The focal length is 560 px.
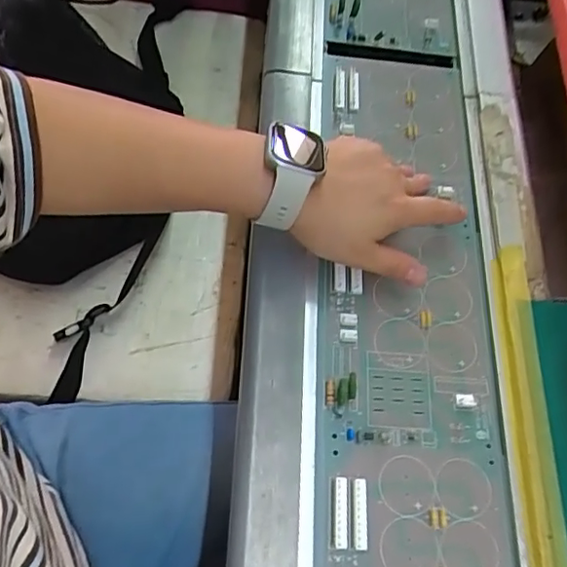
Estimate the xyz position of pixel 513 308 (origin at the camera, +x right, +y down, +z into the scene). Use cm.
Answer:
(16.4, 1.8, 39.9)

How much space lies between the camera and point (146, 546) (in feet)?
1.50

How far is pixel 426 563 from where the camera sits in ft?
1.10

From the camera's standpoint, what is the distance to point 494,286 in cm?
41.0

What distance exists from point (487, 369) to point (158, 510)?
0.28 m

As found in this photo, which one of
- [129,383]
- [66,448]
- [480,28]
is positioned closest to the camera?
[66,448]

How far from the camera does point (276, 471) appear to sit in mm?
336

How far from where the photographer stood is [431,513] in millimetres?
346

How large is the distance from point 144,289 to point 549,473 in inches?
17.20

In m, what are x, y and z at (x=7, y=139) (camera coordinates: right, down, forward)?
(-0.154, -0.080, 0.313)

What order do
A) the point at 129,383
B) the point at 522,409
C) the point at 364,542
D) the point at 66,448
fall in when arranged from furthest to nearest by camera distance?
the point at 129,383, the point at 66,448, the point at 522,409, the point at 364,542

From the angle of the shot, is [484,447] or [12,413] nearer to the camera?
[484,447]

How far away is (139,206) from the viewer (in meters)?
0.36

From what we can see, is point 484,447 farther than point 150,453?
No

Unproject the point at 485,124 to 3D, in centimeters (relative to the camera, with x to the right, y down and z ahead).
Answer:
(17.0, -13.4, 47.2)

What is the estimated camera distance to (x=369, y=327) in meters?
0.39

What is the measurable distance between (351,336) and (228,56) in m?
0.55

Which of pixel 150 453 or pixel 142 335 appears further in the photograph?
pixel 142 335

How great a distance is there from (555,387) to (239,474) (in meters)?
0.22

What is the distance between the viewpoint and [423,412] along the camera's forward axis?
1.227 ft

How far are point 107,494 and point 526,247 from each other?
1.240 ft

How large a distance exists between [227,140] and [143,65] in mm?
451

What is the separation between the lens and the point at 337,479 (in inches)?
13.65
